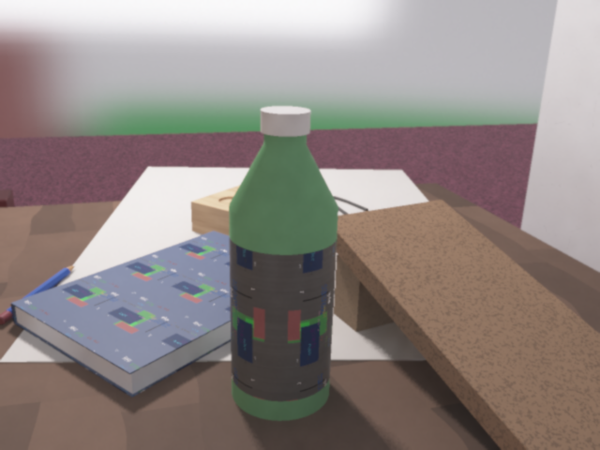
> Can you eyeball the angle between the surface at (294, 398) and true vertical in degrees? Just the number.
1
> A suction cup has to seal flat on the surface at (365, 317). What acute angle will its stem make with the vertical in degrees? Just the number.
90
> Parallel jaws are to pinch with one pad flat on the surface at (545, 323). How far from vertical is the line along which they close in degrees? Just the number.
16
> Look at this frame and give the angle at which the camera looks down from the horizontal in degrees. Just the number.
20
